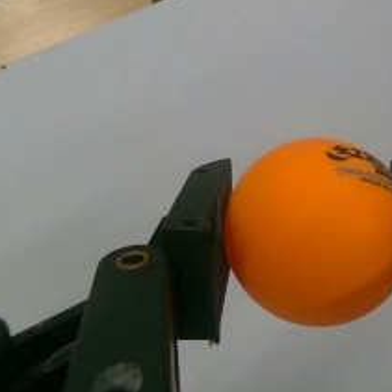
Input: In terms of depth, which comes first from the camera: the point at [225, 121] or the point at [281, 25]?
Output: the point at [225, 121]
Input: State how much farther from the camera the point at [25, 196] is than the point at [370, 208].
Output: 157 mm
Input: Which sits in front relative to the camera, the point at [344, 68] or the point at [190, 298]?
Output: the point at [190, 298]
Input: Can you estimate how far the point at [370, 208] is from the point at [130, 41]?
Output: 253 mm
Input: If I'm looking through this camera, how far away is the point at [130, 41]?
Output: 290 mm
